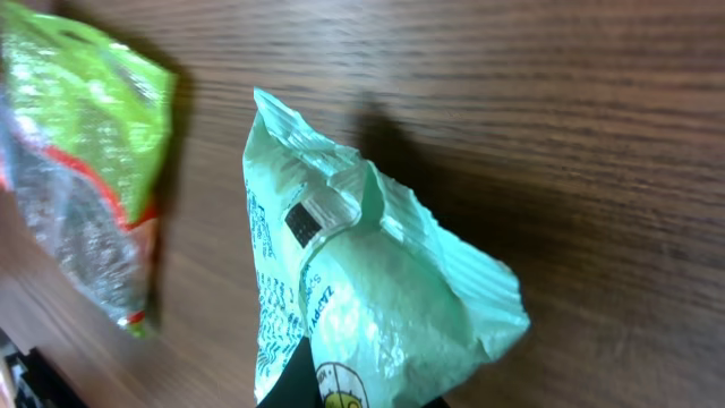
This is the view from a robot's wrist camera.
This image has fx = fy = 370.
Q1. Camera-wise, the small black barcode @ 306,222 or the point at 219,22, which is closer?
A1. the small black barcode @ 306,222

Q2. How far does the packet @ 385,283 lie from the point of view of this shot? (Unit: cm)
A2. 6.7 cm

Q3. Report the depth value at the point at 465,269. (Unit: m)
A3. 0.072 m

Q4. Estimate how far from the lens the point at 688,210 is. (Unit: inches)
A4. 2.8 in

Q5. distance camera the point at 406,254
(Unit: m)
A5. 0.072 m

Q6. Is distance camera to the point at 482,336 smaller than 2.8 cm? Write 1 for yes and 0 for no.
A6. 0

